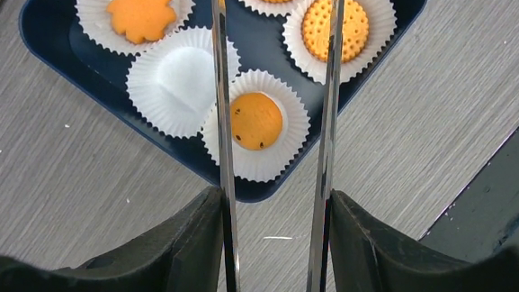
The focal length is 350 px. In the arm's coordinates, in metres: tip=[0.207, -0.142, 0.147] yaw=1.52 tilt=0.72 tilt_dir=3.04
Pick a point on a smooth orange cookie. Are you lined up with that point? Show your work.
Smooth orange cookie: at (141, 11)
Spot straight below the gripper: (269, 148)
Error right in the image ≈ -0.087 m
Error up in the image ≈ 0.098 m
Image right, in the arm's axes = (cos(yaw), sin(yaw)) = (cos(1.52), sin(1.52)) = (0.051, 0.999)
Image up, in the arm's axes = (-sin(yaw), cos(yaw)) = (-0.999, 0.051)
Move = error right × image right + error up × image up = -0.087 × (0.051, 0.999) + 0.098 × (-0.999, 0.051) = (-0.102, -0.082) m
New position = tip + move = (0.207, -0.142) + (-0.102, -0.082) = (0.105, -0.224) m
Length of the move = √((-0.102)² + (-0.082)²) = 0.131 m
Lined up (within 0.02 m)? 0.131 ≥ 0.02, so no
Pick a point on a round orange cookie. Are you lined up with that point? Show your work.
Round orange cookie: at (255, 116)
Spot straight below the gripper: (269, 148)
Error right in the image ≈ -0.009 m
Error up in the image ≈ 0.025 m
Image right, in the arm's axes = (cos(yaw), sin(yaw)) = (cos(1.52), sin(1.52)) = (0.051, 0.999)
Image up, in the arm's axes = (-sin(yaw), cos(yaw)) = (-0.999, 0.051)
Move = error right × image right + error up × image up = -0.009 × (0.051, 0.999) + 0.025 × (-0.999, 0.051) = (-0.025, -0.008) m
New position = tip + move = (0.207, -0.142) + (-0.025, -0.008) = (0.182, -0.150) m
Length of the move = √((-0.025)² + (-0.008)²) = 0.026 m
Lined up (within 0.02 m)? 0.026 ≥ 0.02, so no
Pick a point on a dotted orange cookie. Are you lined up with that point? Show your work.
Dotted orange cookie: at (317, 18)
Spot straight below the gripper: (269, 148)
Error right in the image ≈ 0.034 m
Error up in the image ≈ 0.095 m
Image right, in the arm's axes = (cos(yaw), sin(yaw)) = (cos(1.52), sin(1.52)) = (0.051, 0.999)
Image up, in the arm's axes = (-sin(yaw), cos(yaw)) = (-0.999, 0.051)
Move = error right × image right + error up × image up = 0.034 × (0.051, 0.999) + 0.095 × (-0.999, 0.051) = (-0.093, 0.039) m
New position = tip + move = (0.207, -0.142) + (-0.093, 0.039) = (0.114, -0.103) m
Length of the move = √((-0.093)² + 0.039²) = 0.101 m
Lined up (within 0.02 m)? 0.101 ≥ 0.02, so no
